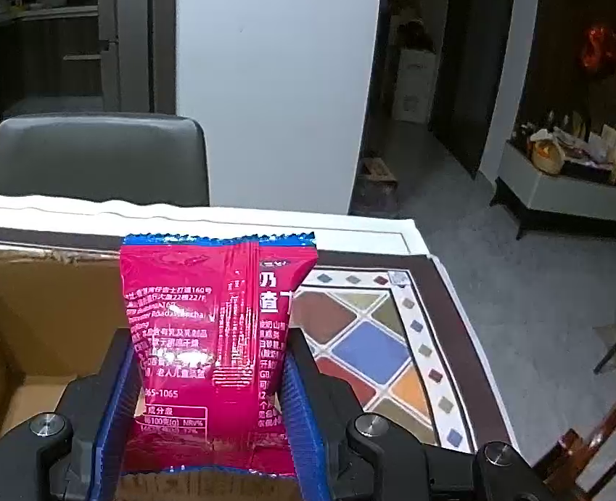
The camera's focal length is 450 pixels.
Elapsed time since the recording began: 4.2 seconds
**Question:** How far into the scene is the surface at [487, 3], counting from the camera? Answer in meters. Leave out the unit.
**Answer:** 2.44

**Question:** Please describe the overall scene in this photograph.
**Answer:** A gripper with dark arms and blue pads holds a bright pink packet with white printed text above an open cardboard box. The box rests on a table with a colorful diamond-patterned surface, and a dark chair stands behind it. In the background are a pale wall, a grey floor, and a low cabinet with various items on top.

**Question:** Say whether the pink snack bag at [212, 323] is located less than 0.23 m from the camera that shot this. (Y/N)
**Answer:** Y

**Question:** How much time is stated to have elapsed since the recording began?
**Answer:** 4.2 seconds

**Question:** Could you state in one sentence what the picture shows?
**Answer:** The picture shows a gripper holding a pink printed packet over a cardboard box on a patterned table in an indoor room.

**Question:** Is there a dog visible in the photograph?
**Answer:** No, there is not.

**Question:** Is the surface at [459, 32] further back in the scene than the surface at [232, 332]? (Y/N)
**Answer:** Y

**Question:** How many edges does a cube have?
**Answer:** Twelve edges

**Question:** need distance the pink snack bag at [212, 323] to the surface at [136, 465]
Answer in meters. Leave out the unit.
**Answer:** 0.04

